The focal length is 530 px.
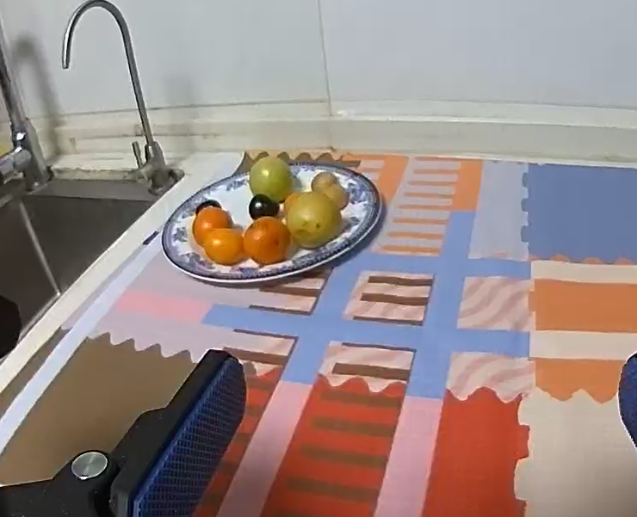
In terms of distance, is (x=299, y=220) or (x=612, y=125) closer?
(x=299, y=220)

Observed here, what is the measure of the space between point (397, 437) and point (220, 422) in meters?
0.22

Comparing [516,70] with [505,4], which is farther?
[516,70]

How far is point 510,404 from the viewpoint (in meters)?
0.30

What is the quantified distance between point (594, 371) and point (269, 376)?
0.22 meters

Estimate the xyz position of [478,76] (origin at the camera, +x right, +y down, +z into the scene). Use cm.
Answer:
(17.7, -20.6, 55.6)

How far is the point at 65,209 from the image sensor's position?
0.68 m

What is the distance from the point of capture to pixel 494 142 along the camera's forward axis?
22.77 inches

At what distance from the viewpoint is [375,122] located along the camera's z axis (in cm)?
61.7

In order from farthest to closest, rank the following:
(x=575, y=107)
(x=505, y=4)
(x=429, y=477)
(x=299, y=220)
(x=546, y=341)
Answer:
(x=575, y=107) → (x=505, y=4) → (x=299, y=220) → (x=546, y=341) → (x=429, y=477)

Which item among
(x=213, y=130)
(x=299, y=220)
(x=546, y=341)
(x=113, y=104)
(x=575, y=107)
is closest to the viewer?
(x=546, y=341)

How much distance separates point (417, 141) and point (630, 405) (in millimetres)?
544

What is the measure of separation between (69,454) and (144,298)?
0.548 ft

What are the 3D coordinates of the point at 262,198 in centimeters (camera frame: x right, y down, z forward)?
(-5.6, -5.8, 51.7)

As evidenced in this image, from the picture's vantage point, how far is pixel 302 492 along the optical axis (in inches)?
11.07

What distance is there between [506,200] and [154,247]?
1.176 ft

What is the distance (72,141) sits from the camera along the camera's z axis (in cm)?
81.2

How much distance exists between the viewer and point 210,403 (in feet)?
0.33

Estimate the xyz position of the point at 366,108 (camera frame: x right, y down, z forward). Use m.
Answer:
(0.055, -0.181, 0.626)

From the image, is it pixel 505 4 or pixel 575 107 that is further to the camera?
pixel 575 107

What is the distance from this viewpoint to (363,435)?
306 millimetres

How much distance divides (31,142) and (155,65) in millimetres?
247

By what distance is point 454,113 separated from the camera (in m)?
0.59
